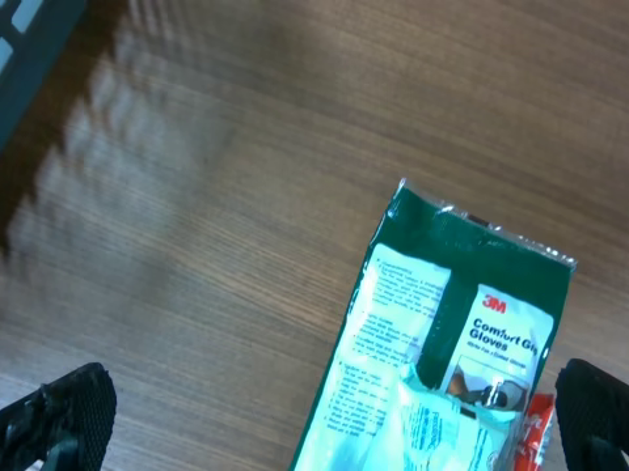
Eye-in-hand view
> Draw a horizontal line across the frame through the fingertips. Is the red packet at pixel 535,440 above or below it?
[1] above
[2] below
[2] below
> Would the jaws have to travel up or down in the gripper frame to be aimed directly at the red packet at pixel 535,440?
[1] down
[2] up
[1] down
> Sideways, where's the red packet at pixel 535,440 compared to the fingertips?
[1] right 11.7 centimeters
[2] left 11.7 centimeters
[1] right 11.7 centimeters
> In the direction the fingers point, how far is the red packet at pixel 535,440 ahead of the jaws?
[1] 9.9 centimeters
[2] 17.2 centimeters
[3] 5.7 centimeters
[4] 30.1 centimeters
[1] 9.9 centimeters
